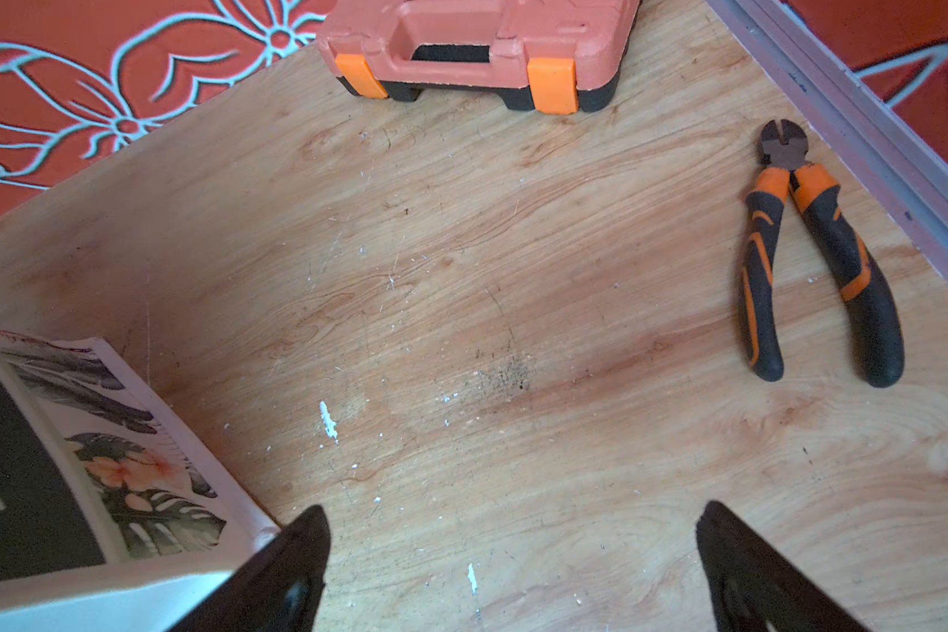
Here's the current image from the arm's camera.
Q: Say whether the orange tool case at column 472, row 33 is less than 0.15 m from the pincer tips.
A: no
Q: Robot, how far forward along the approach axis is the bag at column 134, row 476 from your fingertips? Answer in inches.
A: around 3.8 in
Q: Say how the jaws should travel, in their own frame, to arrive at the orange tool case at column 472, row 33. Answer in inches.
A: 1.5 in to the left; 5.4 in up; 12.2 in forward
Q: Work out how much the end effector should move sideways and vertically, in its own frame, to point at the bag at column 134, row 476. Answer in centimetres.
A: 23.1 cm to the left; 9.8 cm down
